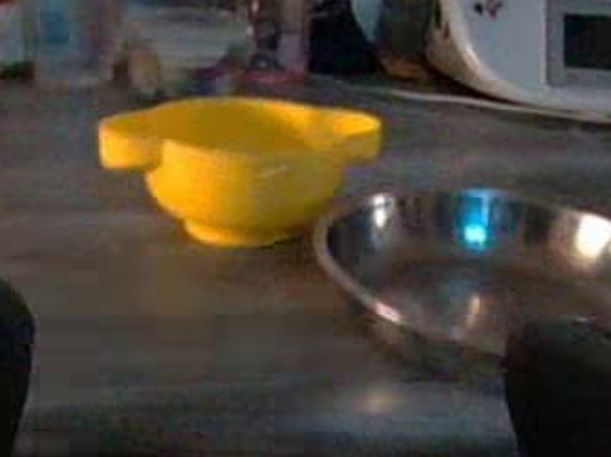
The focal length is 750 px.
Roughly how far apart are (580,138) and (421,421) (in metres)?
0.419

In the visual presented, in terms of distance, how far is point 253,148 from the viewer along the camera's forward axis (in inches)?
15.73

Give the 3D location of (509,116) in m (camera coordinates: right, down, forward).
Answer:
(0.167, -0.092, 0.645)

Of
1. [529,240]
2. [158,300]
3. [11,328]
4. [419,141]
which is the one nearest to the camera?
[11,328]

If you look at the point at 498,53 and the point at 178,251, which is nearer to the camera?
the point at 178,251

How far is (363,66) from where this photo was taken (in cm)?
75.6

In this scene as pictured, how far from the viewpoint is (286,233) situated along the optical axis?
35.0 centimetres

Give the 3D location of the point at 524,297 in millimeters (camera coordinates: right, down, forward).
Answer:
(93, 30, 329)

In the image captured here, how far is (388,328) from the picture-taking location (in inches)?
10.26

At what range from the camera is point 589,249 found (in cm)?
34.6

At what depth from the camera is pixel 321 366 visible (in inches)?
10.42

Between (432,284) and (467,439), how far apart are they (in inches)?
3.81

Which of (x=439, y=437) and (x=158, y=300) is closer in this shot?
(x=439, y=437)

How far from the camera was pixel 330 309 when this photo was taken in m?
0.301

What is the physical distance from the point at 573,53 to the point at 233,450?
50.6 centimetres

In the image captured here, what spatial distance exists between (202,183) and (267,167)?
3.0cm

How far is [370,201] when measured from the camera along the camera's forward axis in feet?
1.109

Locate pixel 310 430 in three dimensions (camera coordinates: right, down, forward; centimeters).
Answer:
(0.1, 6.5, 23.6)

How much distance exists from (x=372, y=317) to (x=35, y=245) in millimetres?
165

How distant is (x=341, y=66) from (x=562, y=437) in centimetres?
68.3

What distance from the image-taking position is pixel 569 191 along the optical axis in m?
0.474

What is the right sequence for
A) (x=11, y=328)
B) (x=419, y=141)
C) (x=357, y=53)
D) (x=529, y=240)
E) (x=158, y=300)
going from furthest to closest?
(x=357, y=53)
(x=419, y=141)
(x=529, y=240)
(x=158, y=300)
(x=11, y=328)

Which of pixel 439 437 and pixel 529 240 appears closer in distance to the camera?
pixel 439 437
